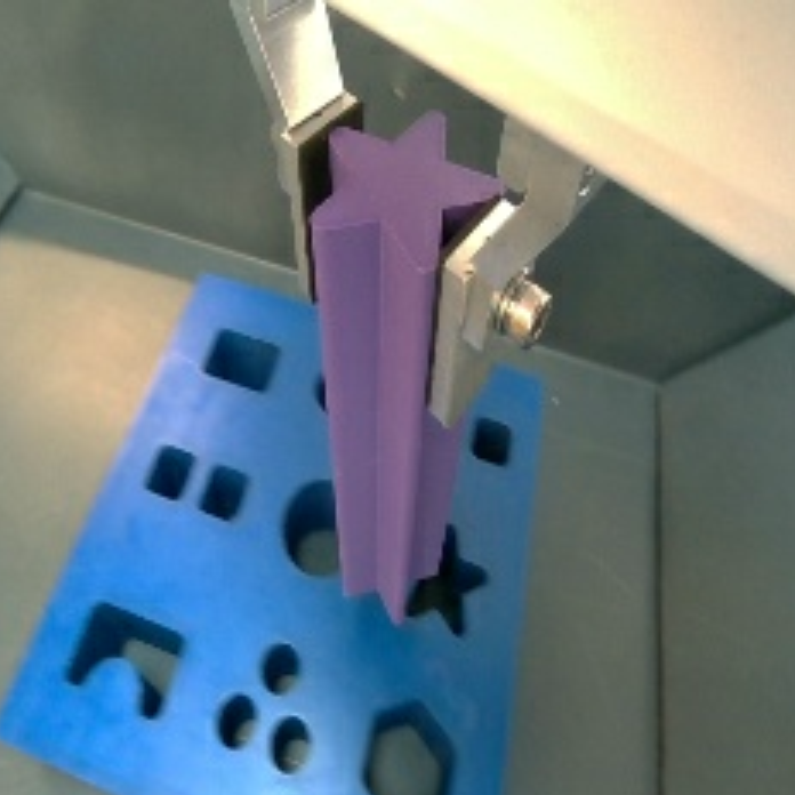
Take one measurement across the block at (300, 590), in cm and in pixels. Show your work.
Real size ≈ 23.0 cm
Edge pixels: (88, 521), (514, 661)
Apparent size = sqrt((514 - 88)^2 + (661 - 521)^2) = 448 px
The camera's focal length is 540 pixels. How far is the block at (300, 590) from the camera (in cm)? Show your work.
Distance from the camera = focal length * real size / apparent size = 540 * 23.0 / 448 = 27.7 cm
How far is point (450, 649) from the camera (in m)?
0.265
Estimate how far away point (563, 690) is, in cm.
30.6
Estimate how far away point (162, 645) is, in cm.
29.5
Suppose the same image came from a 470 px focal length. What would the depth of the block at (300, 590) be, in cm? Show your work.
Distance from the camera = focal length * real size / apparent size = 470 * 23.0 / 448 = 24.1 cm
